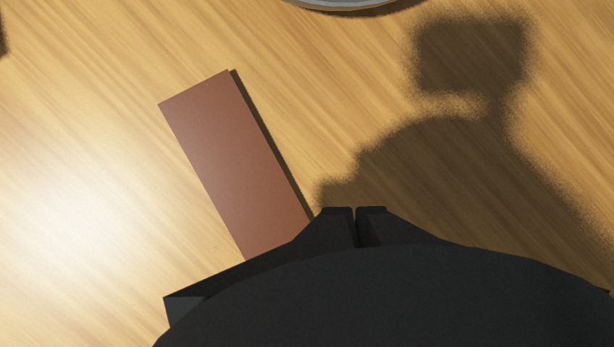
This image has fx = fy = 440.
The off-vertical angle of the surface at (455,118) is 90 degrees.
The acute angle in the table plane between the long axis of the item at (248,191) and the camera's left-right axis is 62 degrees.
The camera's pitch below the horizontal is 82 degrees.
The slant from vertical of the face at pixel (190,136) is 90 degrees.
